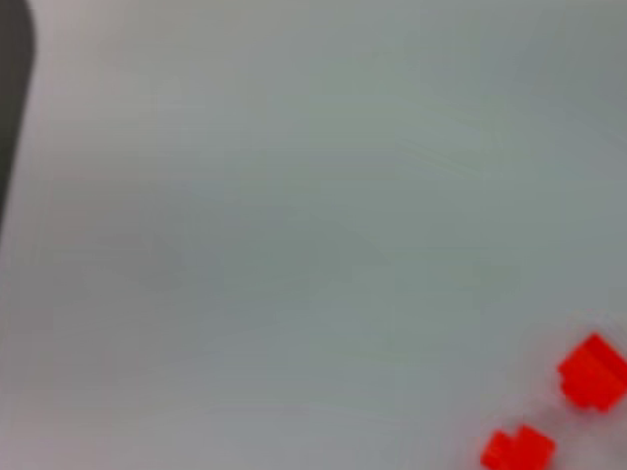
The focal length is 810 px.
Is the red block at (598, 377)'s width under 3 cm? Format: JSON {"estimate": true}
